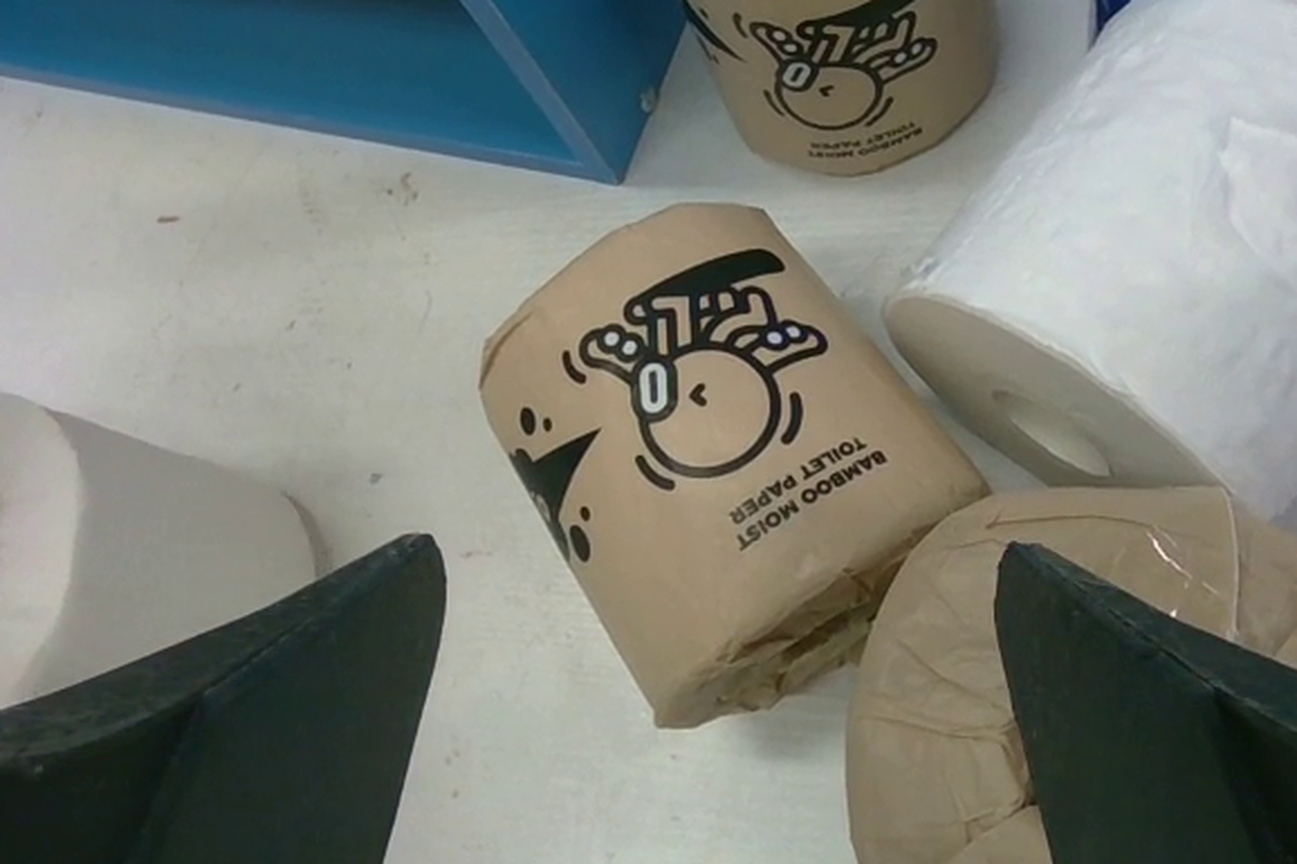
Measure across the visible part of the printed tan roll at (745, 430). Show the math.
True size ≈ 9.7 cm
Edge pixels: (576, 568), (865, 334)
Size in the image = sqrt((865 - 576)^2 + (568 - 334)^2) = 372 px
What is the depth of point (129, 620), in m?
0.28
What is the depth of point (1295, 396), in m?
0.21
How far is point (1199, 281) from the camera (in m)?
0.21
